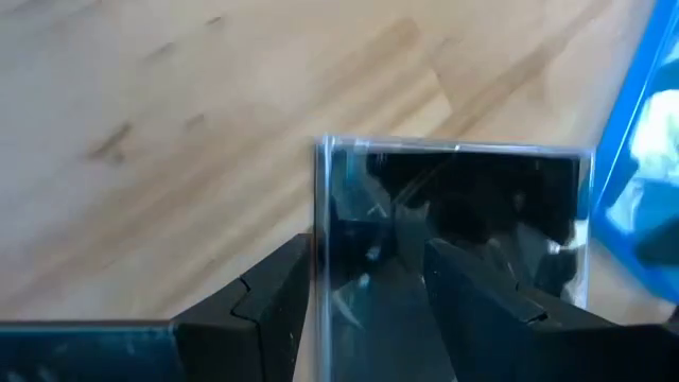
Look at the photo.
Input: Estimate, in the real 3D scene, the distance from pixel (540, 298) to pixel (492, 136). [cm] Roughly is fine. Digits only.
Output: 10
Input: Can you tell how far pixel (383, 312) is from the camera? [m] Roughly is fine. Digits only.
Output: 0.12
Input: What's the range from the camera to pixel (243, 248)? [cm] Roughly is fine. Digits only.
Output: 10
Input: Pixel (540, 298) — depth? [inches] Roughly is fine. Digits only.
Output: 3
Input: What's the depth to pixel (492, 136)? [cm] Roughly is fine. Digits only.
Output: 15
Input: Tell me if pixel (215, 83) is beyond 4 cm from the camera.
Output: Yes.
